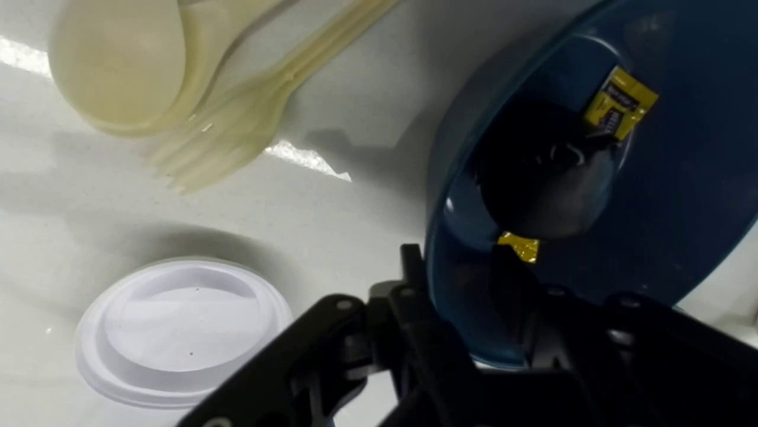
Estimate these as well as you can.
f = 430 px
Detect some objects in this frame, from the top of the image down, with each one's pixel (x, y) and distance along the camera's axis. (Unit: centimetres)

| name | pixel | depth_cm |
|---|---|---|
| plastic spoon | [211, 26] | 15.0 |
| plastic spoon | [113, 61] | 14.1 |
| yellow packet | [622, 101] | 17.7 |
| plastic fork | [228, 133] | 16.7 |
| black plastic object | [540, 173] | 14.1 |
| white plastic lid | [168, 333] | 21.7 |

